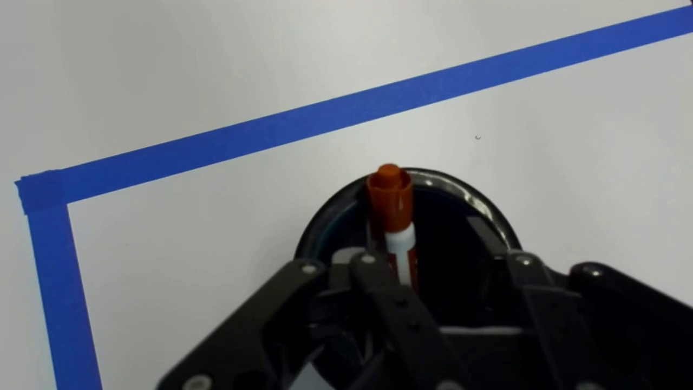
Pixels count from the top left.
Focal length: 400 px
To bring the orange-red cap at (388, 183) to the blue tape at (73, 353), should the robot move it toward the left or the right side of the image? left
vertically in the picture, does the orange-red cap at (388, 183) go down or up to reach the blue tape? down
Would carrying the blue tape to the orange-red cap at (388, 183) move it farther from the camera or closer to the camera? closer
